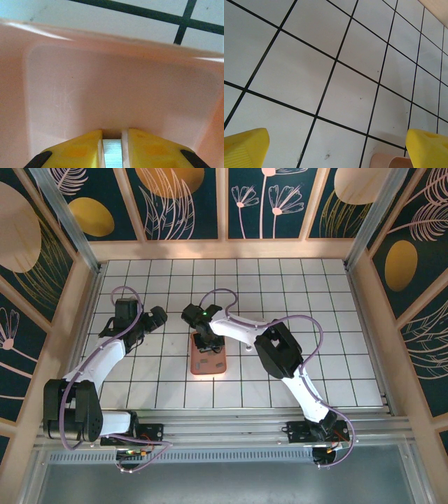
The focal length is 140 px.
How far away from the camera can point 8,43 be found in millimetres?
75

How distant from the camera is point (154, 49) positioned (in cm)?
7.1

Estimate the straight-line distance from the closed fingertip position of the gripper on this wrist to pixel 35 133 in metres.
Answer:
0.054

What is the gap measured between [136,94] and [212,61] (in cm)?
4.4

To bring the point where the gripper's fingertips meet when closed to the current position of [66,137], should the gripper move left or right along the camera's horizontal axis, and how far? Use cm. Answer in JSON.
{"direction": "left", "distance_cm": 3.3}

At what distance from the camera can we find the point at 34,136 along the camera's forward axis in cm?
9.4

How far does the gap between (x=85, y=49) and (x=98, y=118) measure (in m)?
0.043

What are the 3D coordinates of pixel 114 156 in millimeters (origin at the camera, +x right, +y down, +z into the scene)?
(2, 48, 93)

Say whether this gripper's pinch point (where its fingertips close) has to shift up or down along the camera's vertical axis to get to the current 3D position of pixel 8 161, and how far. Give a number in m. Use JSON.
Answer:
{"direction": "down", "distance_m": 0.019}

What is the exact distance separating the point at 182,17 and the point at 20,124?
0.113 meters

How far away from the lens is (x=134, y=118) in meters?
0.087

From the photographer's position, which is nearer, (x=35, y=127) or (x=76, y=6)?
(x=76, y=6)

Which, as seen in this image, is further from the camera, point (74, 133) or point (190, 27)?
point (74, 133)

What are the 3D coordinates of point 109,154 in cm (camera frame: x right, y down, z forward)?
(-0.1, 4.6, 9.2)

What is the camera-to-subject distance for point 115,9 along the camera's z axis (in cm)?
6.8

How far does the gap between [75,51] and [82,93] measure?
2.5 centimetres

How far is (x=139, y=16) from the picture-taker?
69 millimetres

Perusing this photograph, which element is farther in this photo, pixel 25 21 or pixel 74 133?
pixel 74 133

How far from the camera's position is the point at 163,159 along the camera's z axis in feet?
0.187

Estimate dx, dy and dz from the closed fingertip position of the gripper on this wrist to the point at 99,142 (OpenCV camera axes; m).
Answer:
(-0.009, -0.003, -0.018)

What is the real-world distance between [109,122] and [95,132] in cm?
1.1

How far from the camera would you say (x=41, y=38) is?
0.074 metres

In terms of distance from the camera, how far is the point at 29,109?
8.7 centimetres

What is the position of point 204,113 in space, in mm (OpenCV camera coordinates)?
(56, 17, 83)

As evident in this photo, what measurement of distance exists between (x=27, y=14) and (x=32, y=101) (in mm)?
49
